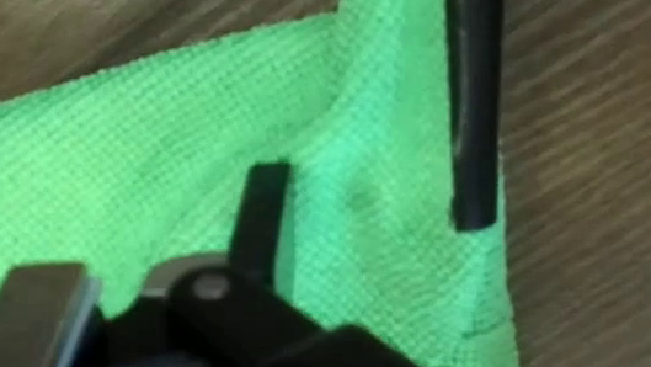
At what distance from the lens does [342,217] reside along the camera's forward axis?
182mm

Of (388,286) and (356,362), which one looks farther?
(388,286)

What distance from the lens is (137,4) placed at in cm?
18.7

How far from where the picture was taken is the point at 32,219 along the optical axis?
198 millimetres

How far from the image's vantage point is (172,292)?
117mm

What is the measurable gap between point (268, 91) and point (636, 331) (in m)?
0.09

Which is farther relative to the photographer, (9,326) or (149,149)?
(149,149)

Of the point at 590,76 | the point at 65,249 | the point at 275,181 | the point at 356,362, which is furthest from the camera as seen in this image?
the point at 65,249

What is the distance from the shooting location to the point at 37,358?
0.328 feet

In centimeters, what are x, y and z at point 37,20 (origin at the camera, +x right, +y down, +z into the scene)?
(-6.0, -3.5, 19.2)

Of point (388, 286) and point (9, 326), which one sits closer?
point (9, 326)

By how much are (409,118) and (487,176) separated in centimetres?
1.9

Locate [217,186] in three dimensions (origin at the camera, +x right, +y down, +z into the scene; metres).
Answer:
(-0.022, 0.000, 0.191)

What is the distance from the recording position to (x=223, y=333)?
10.6 cm

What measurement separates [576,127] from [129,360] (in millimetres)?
105

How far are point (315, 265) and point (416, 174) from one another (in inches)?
1.07

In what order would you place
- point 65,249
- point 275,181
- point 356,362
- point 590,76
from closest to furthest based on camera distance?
point 356,362 → point 275,181 → point 590,76 → point 65,249

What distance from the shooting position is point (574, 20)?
173 millimetres

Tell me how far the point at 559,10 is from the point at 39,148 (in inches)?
4.33

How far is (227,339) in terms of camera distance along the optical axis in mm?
104

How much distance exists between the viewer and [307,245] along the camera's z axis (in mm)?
182

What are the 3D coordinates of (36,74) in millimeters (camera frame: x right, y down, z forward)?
(-62, -24, 196)
